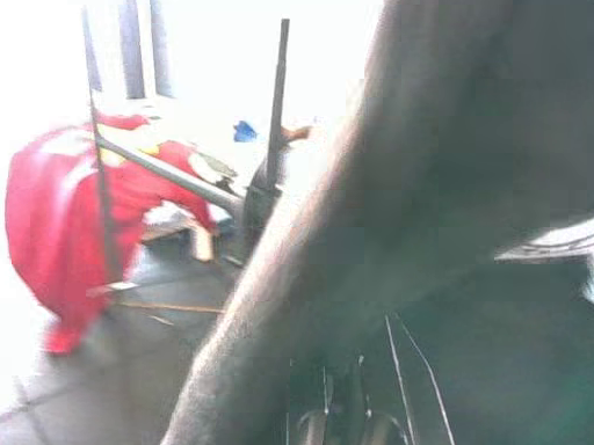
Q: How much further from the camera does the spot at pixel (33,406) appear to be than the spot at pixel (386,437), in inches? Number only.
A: 38.5
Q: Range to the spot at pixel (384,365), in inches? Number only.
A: 3.0
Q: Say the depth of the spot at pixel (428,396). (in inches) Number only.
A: 2.8
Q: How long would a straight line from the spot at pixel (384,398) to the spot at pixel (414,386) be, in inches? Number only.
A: 0.2
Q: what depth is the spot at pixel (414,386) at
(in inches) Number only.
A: 2.9
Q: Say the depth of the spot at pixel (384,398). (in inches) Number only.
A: 2.9
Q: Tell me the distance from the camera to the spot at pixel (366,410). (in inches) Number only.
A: 2.9
